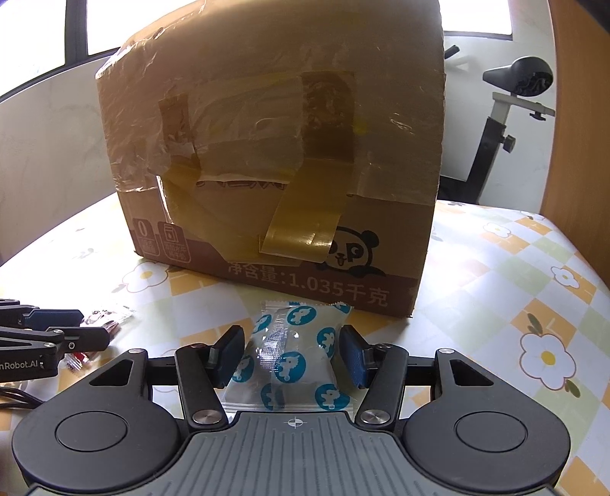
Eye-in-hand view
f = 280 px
Estimate the camera's range to pixel (527, 277). Report lengths in cm.
Answer: 21.6cm
I'm checking: pixel (479, 155) further than 120cm from the camera? (Y/N)
Answer: N
Checking: how far is pixel (429, 169) from my camera right now? Report lengths in cm.
Answer: 13.5cm
Please tell me the depth of pixel (320, 92) as seen from the camera. Report lengths in cm.
Answer: 13.1cm
